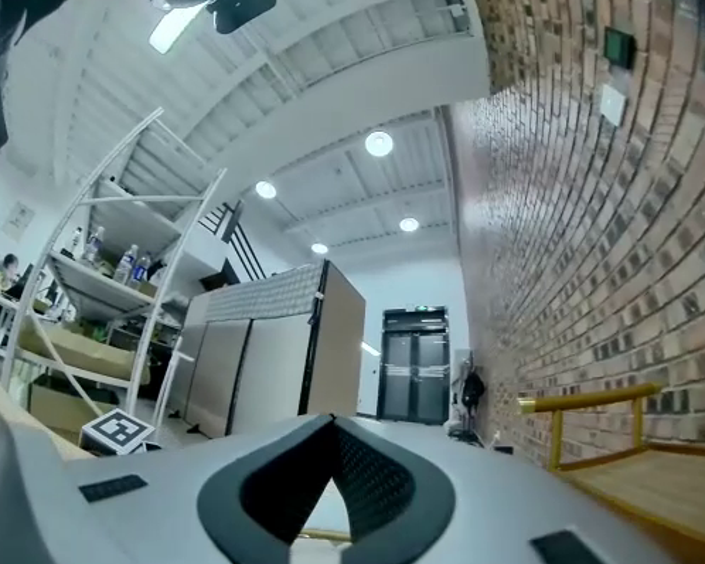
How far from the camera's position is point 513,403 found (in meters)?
1.40

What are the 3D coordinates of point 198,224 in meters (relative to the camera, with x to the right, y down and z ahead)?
(-2.788, -1.132, 3.365)

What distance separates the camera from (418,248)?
22.793 ft

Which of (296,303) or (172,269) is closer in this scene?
(172,269)

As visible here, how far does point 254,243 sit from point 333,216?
253.7 cm

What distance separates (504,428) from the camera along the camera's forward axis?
150.2cm

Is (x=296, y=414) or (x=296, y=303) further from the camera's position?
(x=296, y=303)

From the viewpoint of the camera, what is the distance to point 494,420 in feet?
6.27

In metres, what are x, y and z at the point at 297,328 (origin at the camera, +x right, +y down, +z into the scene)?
(-0.432, 0.361, 1.624)

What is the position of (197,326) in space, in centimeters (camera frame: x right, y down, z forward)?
(-219.4, 58.7, 253.9)

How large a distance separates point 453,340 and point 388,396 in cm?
231.5

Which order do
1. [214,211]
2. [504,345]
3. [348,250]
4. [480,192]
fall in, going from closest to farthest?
[504,345], [480,192], [214,211], [348,250]

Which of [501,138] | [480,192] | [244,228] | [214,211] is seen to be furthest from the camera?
[244,228]

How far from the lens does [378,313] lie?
21.346 feet

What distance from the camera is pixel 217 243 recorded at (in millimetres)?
3682

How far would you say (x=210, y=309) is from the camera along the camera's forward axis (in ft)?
8.24

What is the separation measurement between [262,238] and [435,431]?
6.93 m

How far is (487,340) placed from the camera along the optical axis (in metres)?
2.67

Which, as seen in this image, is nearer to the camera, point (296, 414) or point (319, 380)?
point (296, 414)

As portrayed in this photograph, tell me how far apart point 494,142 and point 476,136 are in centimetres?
61.0

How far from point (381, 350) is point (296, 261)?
169.60 inches

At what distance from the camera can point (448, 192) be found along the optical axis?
5.10m

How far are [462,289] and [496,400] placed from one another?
4141 millimetres
